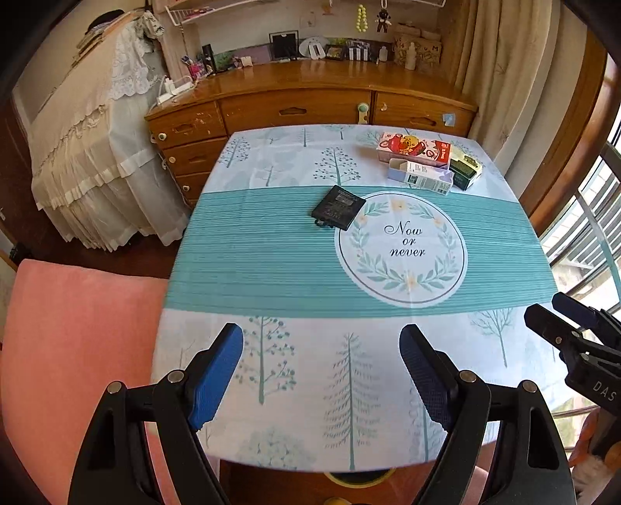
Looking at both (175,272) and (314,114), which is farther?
(314,114)

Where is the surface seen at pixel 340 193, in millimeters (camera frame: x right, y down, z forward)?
(33, -120, 378)

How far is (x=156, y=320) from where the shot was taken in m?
0.402

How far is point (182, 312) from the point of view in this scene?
291 millimetres

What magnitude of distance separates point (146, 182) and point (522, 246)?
52.21 inches

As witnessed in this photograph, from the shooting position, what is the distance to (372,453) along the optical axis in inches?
7.80

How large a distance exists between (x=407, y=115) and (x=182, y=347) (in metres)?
0.809

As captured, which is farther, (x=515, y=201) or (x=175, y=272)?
(x=515, y=201)

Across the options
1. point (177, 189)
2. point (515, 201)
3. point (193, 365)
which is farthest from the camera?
point (177, 189)

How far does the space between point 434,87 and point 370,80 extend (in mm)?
228

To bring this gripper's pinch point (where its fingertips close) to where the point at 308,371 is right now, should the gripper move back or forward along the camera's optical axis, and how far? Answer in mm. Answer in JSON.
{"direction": "forward", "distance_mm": 121}

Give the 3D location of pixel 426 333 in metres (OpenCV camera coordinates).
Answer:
(0.130, 0.083, 0.265)

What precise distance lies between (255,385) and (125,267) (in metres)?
1.402

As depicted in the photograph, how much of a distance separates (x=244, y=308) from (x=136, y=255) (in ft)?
4.306

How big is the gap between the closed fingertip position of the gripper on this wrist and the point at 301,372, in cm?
14.9

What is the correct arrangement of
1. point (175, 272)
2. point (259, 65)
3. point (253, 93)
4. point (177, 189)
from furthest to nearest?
point (177, 189)
point (259, 65)
point (253, 93)
point (175, 272)

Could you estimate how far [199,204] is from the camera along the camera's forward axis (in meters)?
0.394

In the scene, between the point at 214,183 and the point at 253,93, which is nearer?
the point at 214,183

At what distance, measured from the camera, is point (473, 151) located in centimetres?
46.9

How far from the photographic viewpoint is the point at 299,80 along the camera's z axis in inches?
22.39

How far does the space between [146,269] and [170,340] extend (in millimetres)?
1125

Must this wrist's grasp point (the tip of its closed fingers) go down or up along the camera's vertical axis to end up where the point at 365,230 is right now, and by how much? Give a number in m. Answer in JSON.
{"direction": "up", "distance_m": 0.087}

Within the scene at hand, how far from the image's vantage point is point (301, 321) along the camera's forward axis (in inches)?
11.12

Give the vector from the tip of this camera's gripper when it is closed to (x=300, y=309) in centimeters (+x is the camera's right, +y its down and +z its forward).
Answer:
(-2.5, 1.8, 15.9)

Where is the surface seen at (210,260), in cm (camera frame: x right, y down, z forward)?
(-16.6, -0.9, 33.2)

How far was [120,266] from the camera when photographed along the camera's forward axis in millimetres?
1091

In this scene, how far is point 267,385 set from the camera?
24.4cm
